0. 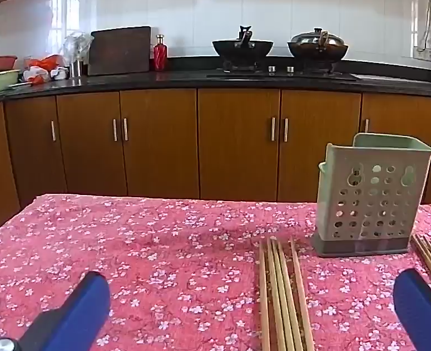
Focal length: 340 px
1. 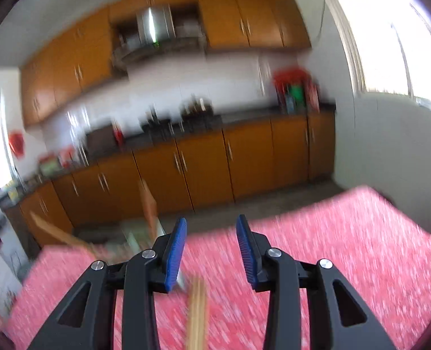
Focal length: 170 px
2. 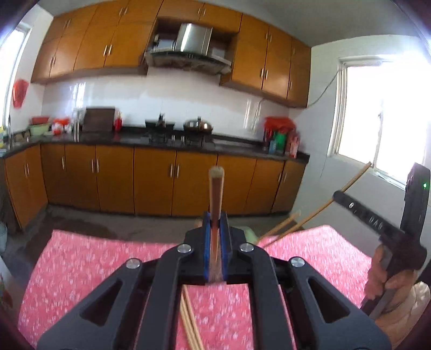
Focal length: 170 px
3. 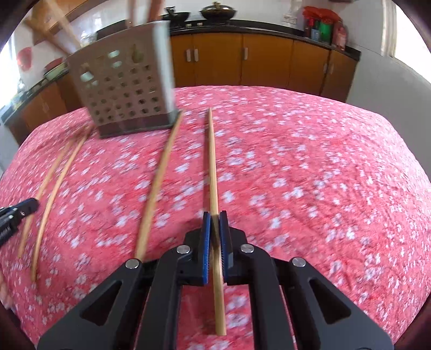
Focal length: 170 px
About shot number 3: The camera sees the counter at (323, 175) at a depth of 16.1 centimeters.
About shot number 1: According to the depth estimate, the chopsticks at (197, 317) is 23.1 centimeters from the camera.
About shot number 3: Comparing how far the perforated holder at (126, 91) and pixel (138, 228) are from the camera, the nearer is pixel (138, 228).
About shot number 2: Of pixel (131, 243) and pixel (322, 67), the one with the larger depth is pixel (322, 67).
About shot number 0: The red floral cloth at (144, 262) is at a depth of 40.8 centimeters.
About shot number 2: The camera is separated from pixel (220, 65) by 139.3 centimeters.
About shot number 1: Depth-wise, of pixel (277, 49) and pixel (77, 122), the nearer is pixel (277, 49).
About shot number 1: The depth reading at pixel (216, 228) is 142.6 centimeters.
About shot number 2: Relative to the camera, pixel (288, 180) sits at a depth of 189.0 centimeters.
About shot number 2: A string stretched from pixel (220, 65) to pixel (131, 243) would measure 166.1 centimeters.
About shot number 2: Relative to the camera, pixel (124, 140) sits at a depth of 134.2 centimeters.
